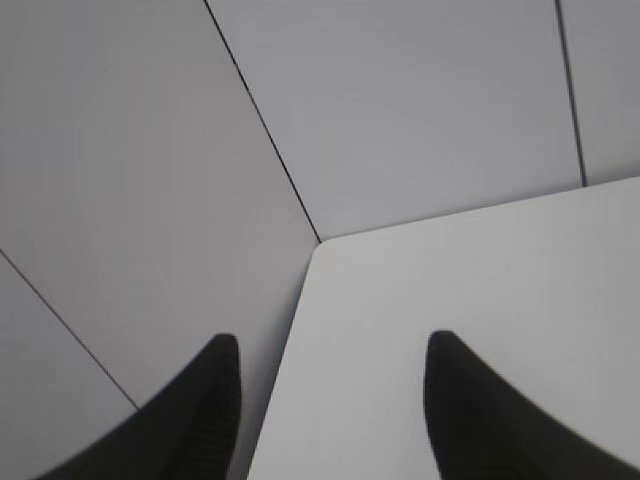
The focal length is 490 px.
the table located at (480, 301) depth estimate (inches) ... 22.8
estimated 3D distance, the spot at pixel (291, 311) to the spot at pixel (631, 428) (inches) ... 17.0
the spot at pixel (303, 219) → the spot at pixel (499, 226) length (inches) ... 11.5
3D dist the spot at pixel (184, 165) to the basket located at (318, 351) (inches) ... Not in view
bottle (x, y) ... Not in view
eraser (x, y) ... No eraser in view
